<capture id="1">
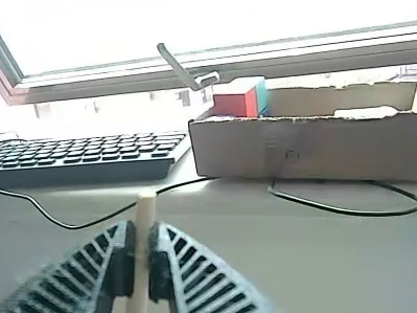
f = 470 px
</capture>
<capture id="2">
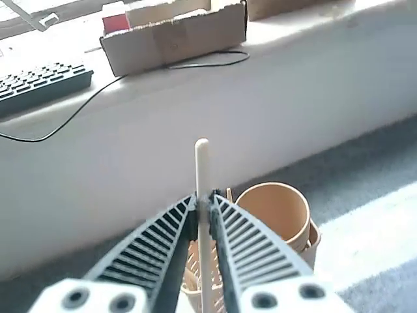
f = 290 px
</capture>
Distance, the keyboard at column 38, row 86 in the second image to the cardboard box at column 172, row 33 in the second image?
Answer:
Close to 0.174 meters.
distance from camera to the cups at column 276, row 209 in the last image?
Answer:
I'd estimate 0.330 meters.
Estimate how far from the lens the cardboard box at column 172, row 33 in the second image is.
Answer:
The cardboard box at column 172, row 33 in the second image sits about 0.363 meters away.
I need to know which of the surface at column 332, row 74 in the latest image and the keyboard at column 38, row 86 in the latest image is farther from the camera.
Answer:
The surface at column 332, row 74 in the latest image, by depth.
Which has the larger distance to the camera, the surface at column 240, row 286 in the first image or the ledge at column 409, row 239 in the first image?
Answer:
The ledge at column 409, row 239 in the first image sits farther back.
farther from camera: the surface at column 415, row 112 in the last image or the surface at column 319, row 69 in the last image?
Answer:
The surface at column 415, row 112 in the last image is further away.
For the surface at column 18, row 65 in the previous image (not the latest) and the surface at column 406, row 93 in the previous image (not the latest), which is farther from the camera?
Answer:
The more distant is the surface at column 18, row 65 in the previous image (not the latest).
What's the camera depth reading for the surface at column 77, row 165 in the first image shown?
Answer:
Roughly 0.426 meters.
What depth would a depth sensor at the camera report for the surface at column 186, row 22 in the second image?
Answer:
Approximately 0.358 meters.
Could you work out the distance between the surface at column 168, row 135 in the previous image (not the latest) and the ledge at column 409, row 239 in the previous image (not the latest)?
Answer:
My estimate is 0.236 meters.
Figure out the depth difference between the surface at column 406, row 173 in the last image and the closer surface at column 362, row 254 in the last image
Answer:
Close to 0.105 meters.
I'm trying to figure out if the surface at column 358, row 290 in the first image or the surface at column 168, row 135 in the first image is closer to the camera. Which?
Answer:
The closer one is the surface at column 358, row 290 in the first image.
